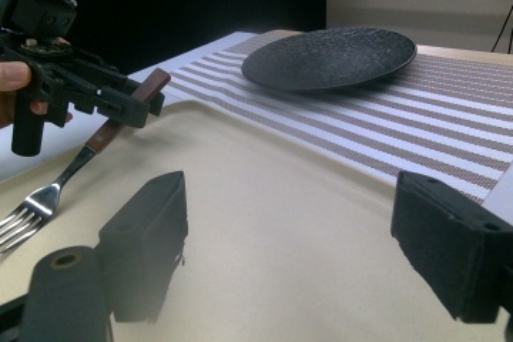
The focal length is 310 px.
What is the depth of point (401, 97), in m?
0.307
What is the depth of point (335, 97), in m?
0.329
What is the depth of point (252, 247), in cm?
18.9
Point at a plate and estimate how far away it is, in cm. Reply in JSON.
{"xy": [341, 57], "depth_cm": 39.9}
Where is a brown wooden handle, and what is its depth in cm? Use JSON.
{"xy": [158, 79], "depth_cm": 28.0}
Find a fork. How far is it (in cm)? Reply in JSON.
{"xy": [27, 218], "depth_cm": 24.3}
